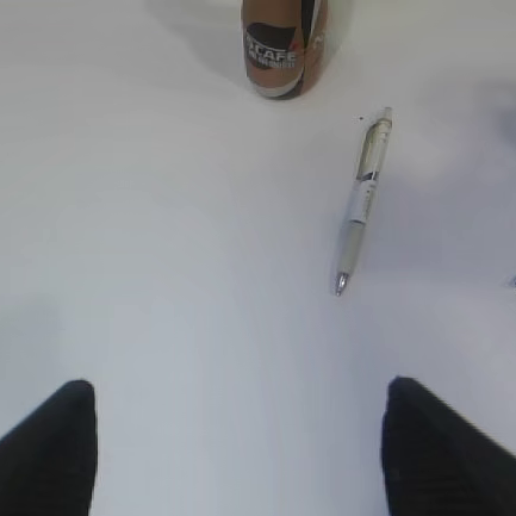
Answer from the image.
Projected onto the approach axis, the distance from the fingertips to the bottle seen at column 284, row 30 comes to 29.9 cm.
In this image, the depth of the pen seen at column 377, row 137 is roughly 42.9 cm.
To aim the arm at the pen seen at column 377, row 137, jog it 10.4 cm to the right and 0.7 cm up.
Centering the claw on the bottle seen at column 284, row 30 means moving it 3.1 cm to the right and 7.9 cm up.
